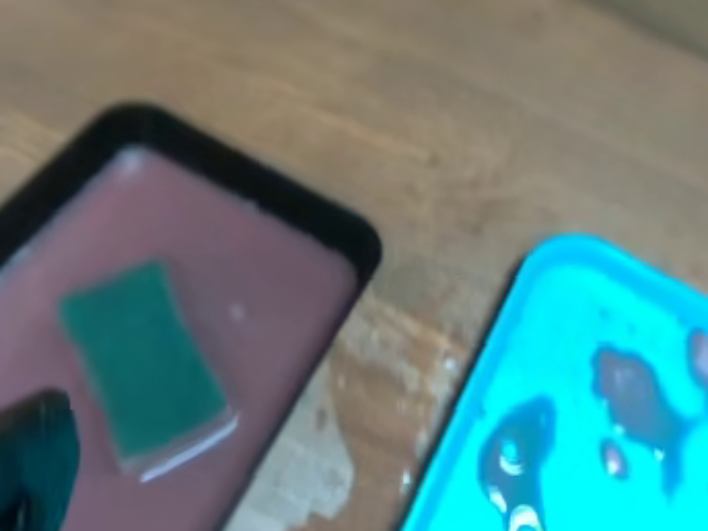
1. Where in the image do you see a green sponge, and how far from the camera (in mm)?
(145, 363), 325 millimeters
